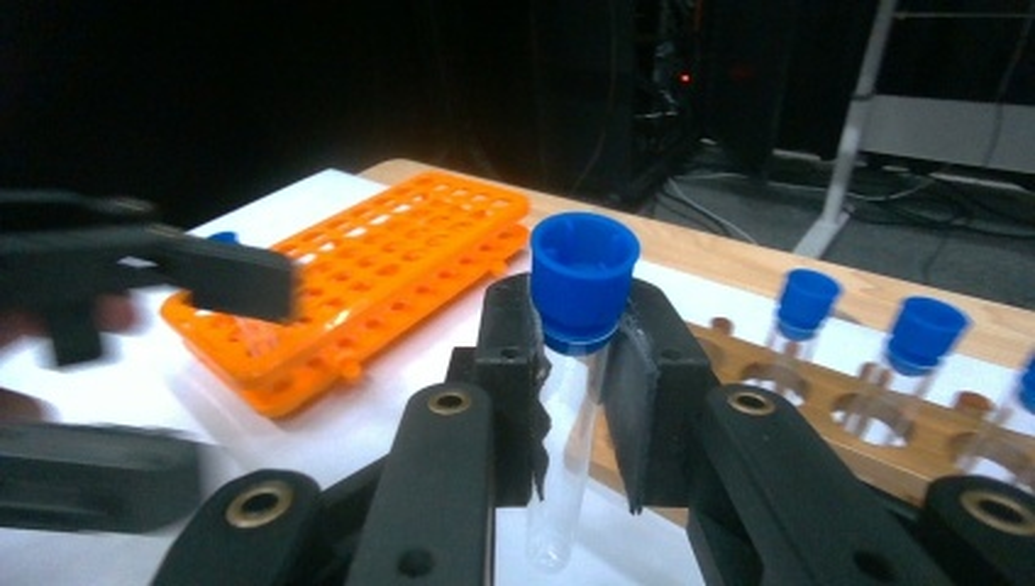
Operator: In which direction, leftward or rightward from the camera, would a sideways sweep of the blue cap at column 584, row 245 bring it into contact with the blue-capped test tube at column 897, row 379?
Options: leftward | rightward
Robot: rightward
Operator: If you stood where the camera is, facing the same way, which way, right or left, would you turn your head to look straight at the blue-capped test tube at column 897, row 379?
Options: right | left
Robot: right
